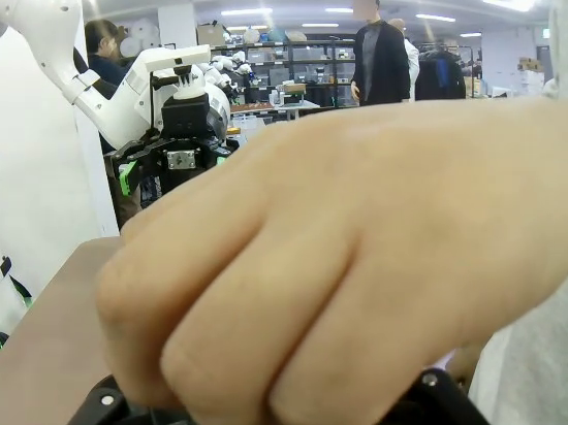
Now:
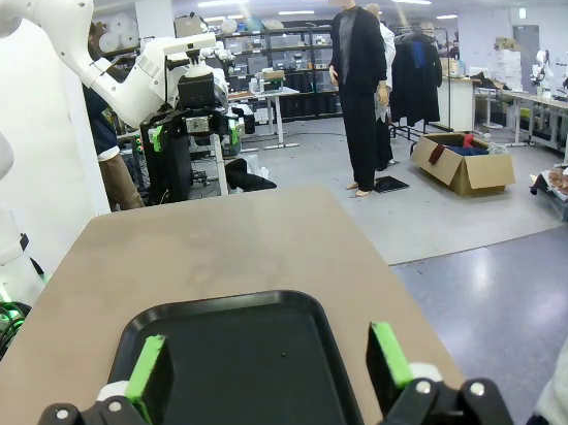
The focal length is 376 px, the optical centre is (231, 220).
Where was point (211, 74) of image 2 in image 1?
[205, 96]
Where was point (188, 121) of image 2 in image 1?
[170, 155]
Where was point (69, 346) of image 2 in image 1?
[30, 402]
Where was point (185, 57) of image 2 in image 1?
[173, 74]
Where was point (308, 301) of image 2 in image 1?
hidden
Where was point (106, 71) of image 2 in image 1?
[93, 86]
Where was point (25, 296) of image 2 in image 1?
[4, 323]
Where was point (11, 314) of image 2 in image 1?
out of view
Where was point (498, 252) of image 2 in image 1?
hidden
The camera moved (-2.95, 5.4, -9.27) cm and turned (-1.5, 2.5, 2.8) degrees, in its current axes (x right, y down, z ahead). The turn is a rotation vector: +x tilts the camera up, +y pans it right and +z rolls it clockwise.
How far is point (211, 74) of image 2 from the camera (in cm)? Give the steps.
In image 1: (205, 96)
Lens distortion: too large to triangulate
Depth by eye: about 52.0 cm
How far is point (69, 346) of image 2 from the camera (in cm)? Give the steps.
In image 1: (30, 402)
Lens distortion: too large to triangulate
Depth by eye: about 47.0 cm
